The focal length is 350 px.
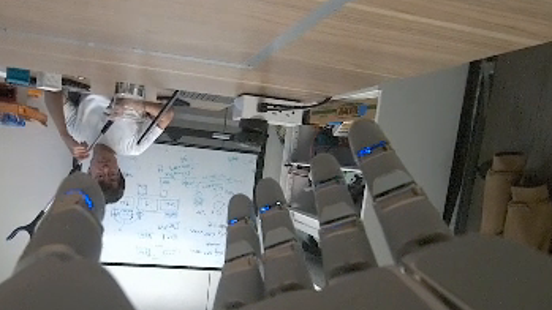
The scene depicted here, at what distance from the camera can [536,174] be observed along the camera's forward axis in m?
1.78

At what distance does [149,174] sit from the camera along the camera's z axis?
6.979 feet

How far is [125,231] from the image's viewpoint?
207.6 cm

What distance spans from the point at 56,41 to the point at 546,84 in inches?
73.89

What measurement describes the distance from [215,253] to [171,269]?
40.3 cm

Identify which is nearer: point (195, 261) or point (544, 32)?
point (544, 32)

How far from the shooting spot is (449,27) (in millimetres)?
393

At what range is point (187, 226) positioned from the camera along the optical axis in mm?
2229

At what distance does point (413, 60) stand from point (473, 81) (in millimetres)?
1653

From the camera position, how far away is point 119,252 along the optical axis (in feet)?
6.77

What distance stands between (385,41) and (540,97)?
1.64m

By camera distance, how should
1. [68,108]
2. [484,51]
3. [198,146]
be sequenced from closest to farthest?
[484,51] → [68,108] → [198,146]

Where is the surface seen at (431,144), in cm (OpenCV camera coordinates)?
(69.6, -2.7, 191.8)

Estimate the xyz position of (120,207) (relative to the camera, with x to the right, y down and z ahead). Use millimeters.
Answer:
(-994, 306, 2063)

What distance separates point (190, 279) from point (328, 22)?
241.0cm

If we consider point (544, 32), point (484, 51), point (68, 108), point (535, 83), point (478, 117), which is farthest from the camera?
point (478, 117)

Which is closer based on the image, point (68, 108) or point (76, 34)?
point (76, 34)

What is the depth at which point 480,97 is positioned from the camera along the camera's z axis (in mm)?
1988

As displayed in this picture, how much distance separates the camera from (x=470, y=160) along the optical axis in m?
2.00

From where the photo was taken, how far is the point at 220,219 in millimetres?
2313

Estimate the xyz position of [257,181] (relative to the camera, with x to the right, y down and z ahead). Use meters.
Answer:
(-0.150, 0.168, 2.397)

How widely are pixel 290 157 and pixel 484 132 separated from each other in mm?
1054

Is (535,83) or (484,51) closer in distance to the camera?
(484,51)
